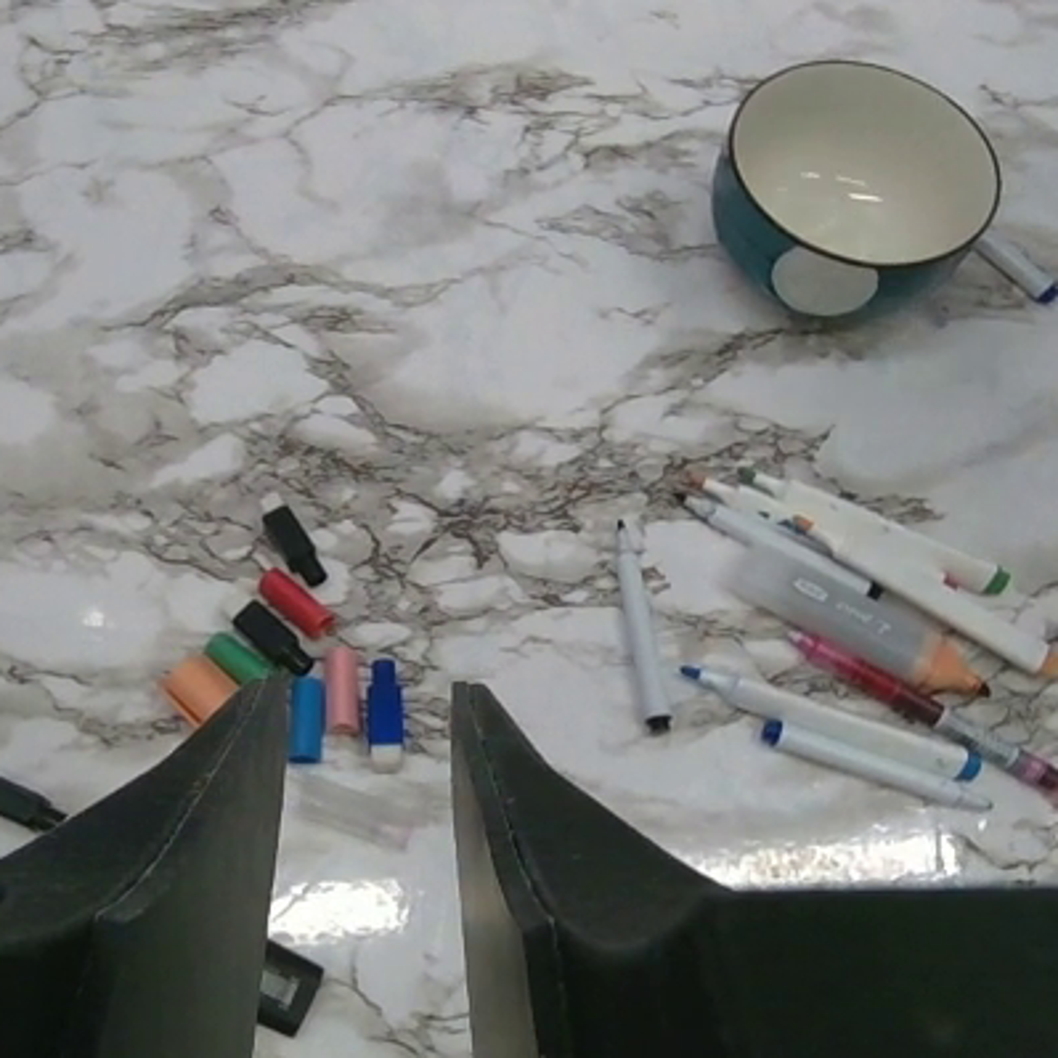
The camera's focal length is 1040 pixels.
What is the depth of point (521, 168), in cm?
50.2
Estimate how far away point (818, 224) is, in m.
0.484
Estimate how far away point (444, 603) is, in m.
0.406
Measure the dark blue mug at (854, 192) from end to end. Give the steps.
Real size ≈ 11.3 cm
Edges: (740, 104), (954, 270)
Size in pixels = √((954 - 740)² + (270 - 104)²) = 271 px
